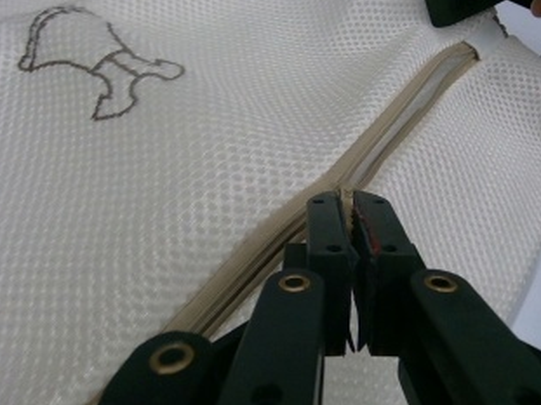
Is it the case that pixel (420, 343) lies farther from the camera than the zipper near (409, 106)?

no

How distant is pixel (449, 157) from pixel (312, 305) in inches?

5.9

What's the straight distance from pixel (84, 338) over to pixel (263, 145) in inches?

4.0

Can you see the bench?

no

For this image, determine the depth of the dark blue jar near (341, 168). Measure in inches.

not in frame

